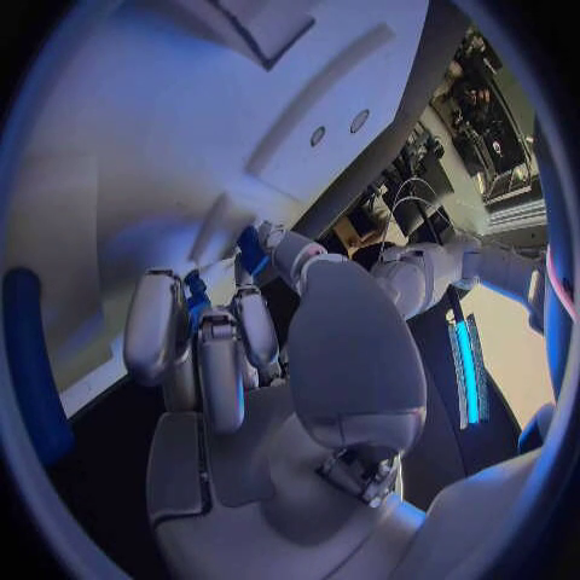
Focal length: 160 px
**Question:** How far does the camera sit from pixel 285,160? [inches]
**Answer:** 3.7in.

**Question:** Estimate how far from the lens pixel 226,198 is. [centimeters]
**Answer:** 8.8cm.

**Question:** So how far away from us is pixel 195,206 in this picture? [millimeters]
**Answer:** 74mm.

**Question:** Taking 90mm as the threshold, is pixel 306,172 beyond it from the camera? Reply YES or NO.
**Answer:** YES.

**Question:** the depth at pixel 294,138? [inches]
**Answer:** 3.2in.

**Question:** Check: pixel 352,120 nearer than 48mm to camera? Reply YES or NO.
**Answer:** NO.

